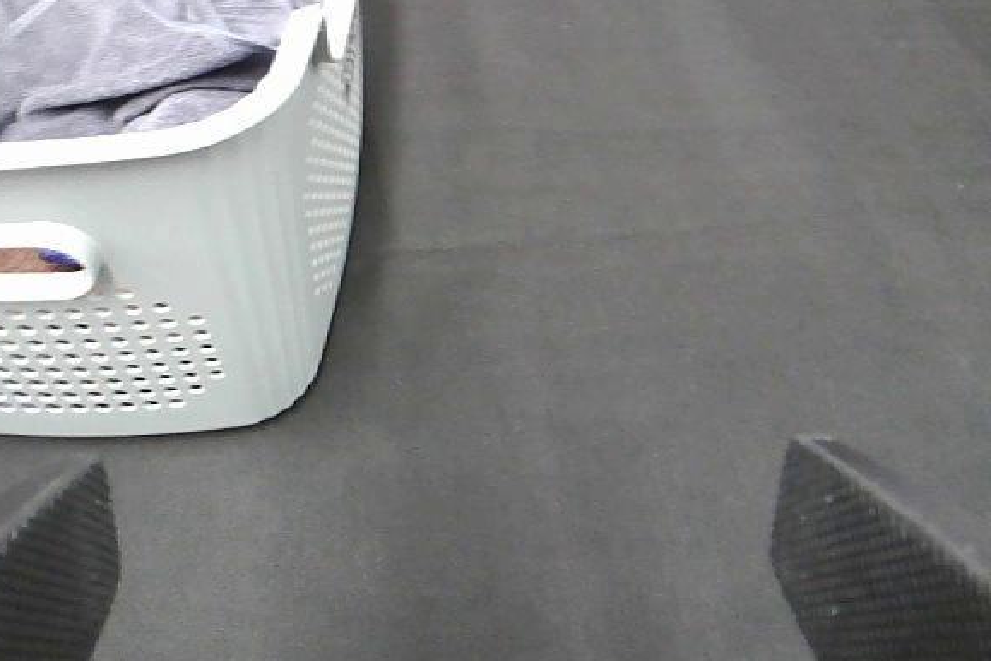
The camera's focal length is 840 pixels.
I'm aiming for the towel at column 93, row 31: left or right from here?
Left
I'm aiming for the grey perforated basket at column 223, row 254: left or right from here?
Left
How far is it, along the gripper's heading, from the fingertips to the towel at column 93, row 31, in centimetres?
35.9 cm
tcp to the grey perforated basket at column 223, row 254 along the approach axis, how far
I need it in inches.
7.1 in
